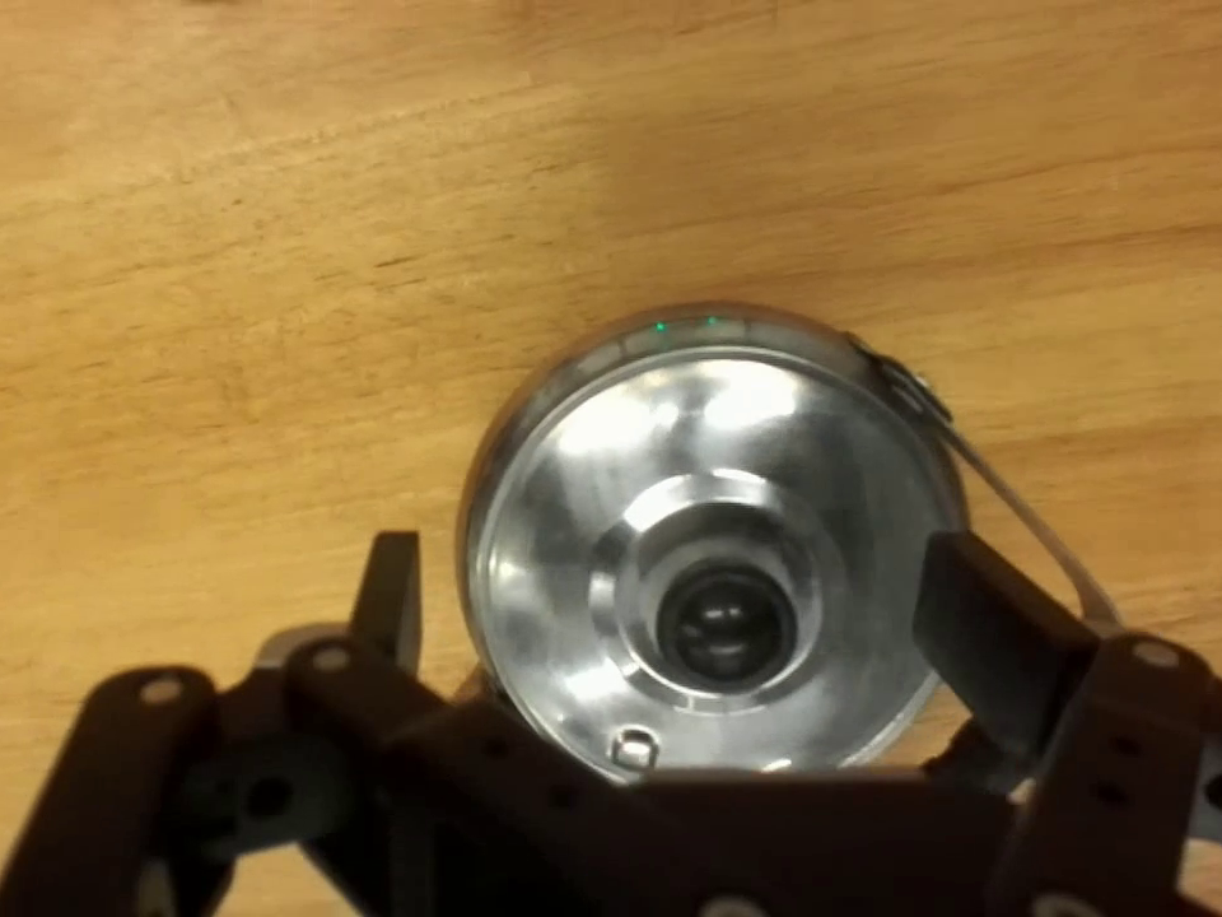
The distance between the lens and the round silvery lid at pixel (x=570, y=510) is 7 inches.
The camera sees the knob at pixel (x=724, y=624) at a depth of 7 inches.
Width-wise, the knob at pixel (x=724, y=624) comes in at 1 inch.
